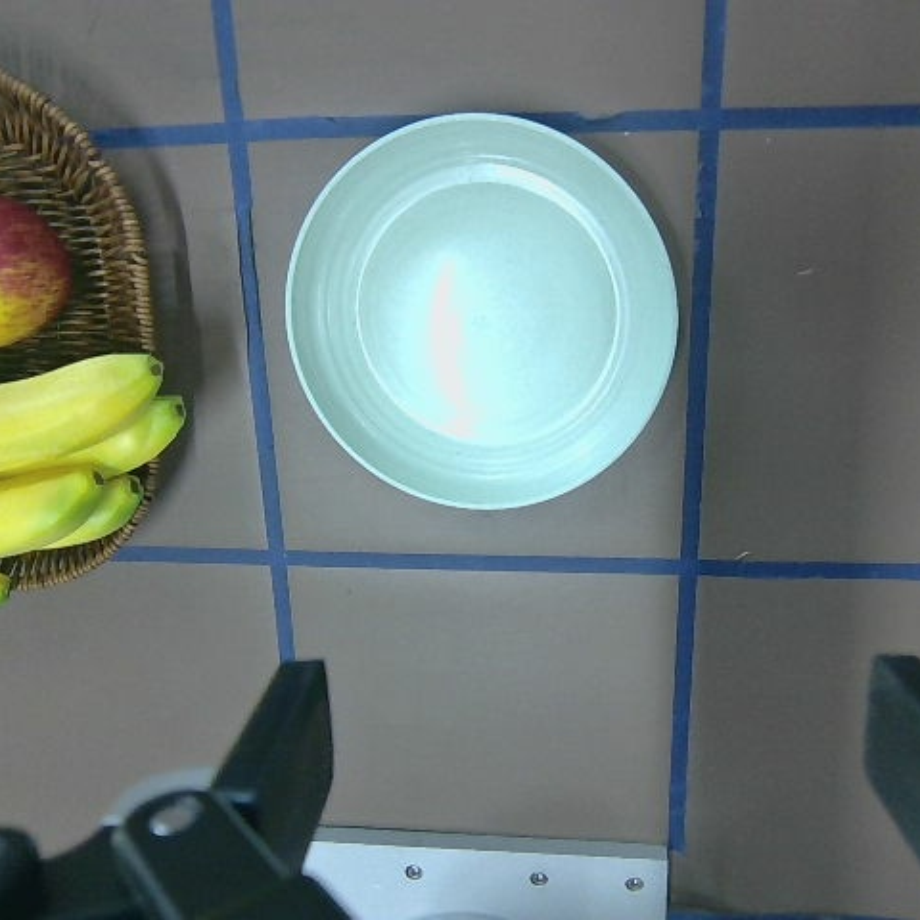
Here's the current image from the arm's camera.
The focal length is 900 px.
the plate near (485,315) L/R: left
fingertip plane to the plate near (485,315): 32.4 cm
